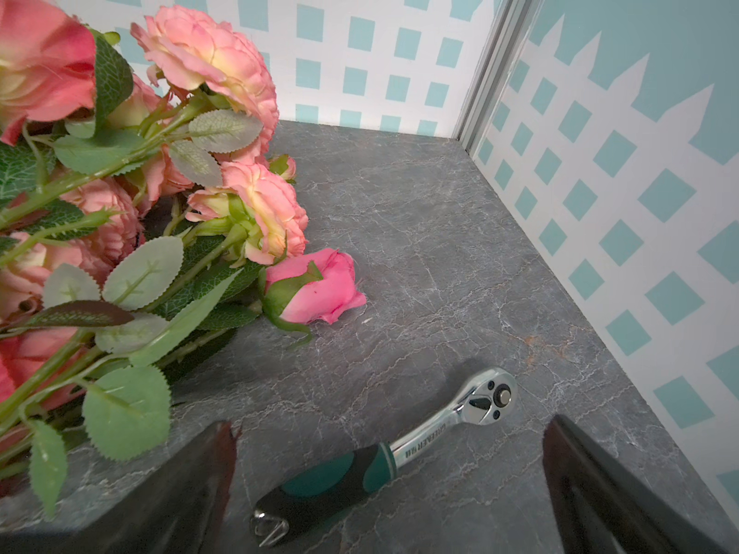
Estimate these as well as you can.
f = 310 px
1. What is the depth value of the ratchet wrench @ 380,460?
Its depth is about 15.2 centimeters.
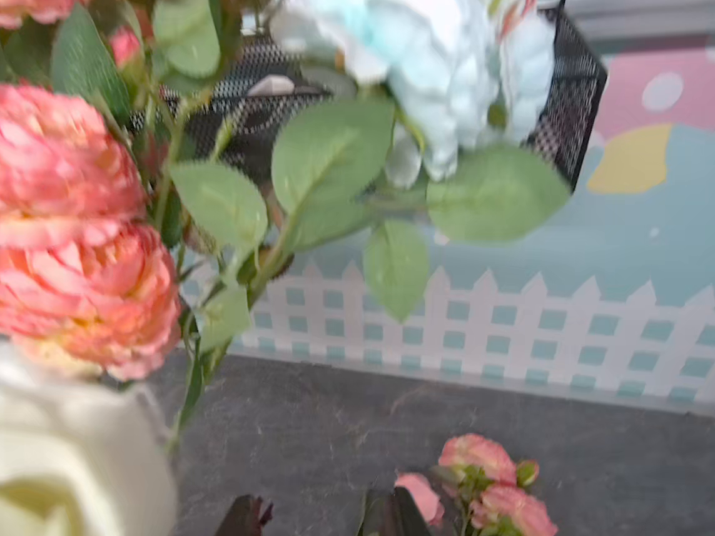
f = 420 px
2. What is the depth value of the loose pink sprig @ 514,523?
Its depth is about 40.1 centimeters.
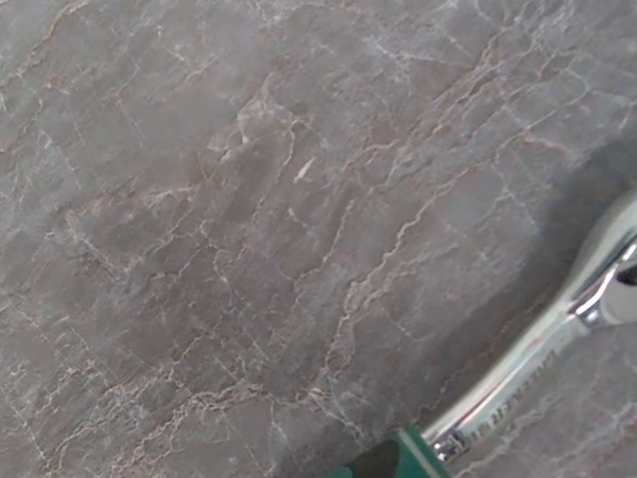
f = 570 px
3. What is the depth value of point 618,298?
Its depth is about 15.4 centimeters.
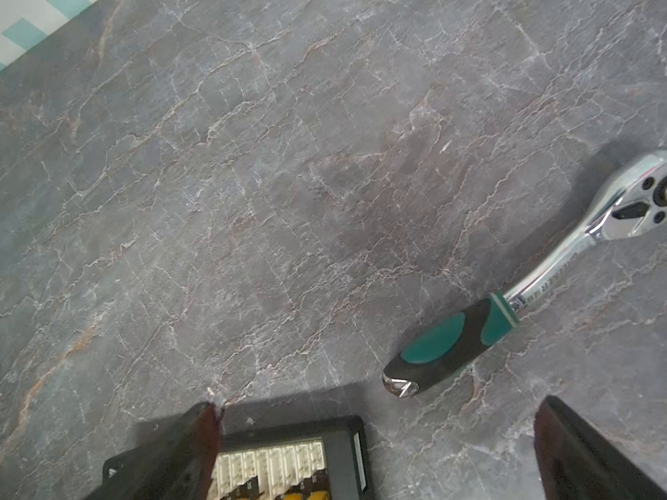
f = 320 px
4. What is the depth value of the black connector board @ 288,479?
Its depth is about 15.1 centimeters.
